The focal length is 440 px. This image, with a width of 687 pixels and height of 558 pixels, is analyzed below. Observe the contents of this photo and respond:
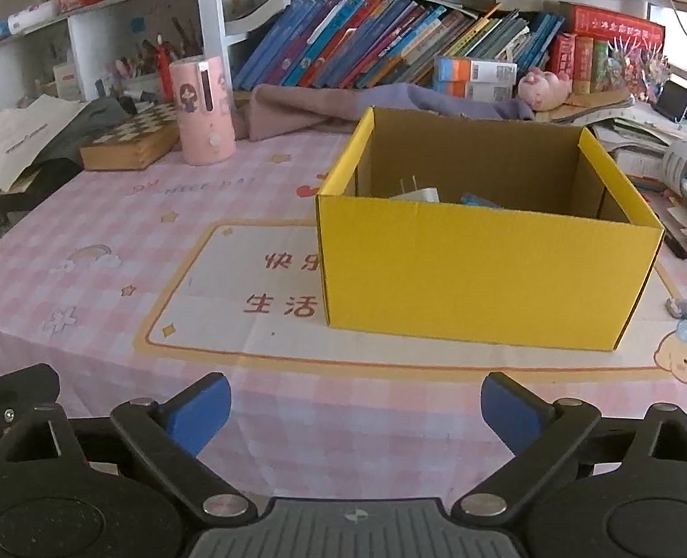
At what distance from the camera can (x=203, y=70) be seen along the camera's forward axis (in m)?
0.554

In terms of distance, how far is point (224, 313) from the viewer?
37.5cm

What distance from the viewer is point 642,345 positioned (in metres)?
0.314

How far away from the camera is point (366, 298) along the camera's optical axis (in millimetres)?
327

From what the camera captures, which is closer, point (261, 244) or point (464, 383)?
point (464, 383)

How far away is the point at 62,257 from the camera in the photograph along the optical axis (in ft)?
1.526

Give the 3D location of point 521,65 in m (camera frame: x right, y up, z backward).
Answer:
(0.341, 0.413, -0.726)

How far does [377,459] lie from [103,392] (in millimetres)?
256

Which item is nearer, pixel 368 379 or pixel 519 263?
pixel 519 263

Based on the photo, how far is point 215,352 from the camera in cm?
33.9

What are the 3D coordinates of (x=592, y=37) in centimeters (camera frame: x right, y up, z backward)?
(49.0, 47.9, -66.9)

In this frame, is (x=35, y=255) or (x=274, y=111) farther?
(x=274, y=111)

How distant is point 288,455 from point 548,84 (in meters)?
0.706

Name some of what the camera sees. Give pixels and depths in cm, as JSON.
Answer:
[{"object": "yellow box", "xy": [486, 277], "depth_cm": 29.2}, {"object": "printed mat", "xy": [251, 294], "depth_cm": 39.5}]

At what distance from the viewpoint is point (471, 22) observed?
701 millimetres

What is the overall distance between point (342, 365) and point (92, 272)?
0.310m

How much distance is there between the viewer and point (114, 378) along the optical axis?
1.113ft

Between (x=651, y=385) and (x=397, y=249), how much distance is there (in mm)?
236
